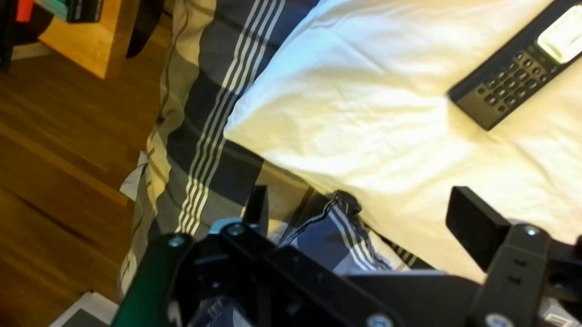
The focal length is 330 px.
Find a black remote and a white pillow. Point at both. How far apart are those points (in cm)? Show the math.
Black remote: at (522, 63), depth ≈ 29.1 cm
White pillow: at (382, 113), depth ≈ 34.7 cm
Gap across the image ≈ 11.3 cm
Depth gap = 34.7 − 29.1 = 5.6 cm
Straight-line distance = √(gap across the image² + depth gap²) = √(11.3² + 5.6²) = 12.6 cm
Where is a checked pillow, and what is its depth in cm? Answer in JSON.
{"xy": [326, 238], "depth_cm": 42.4}
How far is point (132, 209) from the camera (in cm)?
153.3
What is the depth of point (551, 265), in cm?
11.0
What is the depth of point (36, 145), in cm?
153.0
